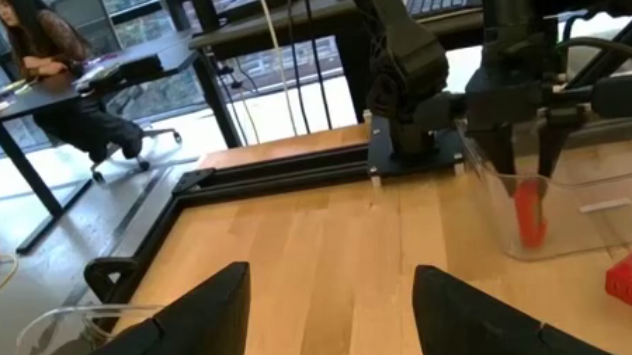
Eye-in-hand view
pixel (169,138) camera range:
337.6 cm
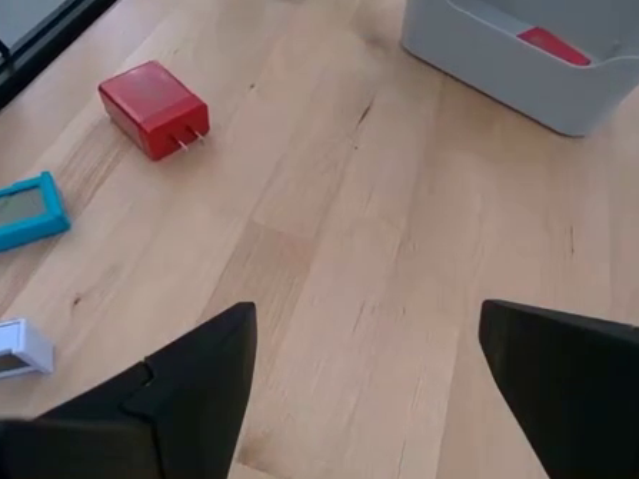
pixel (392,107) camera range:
36.1 cm
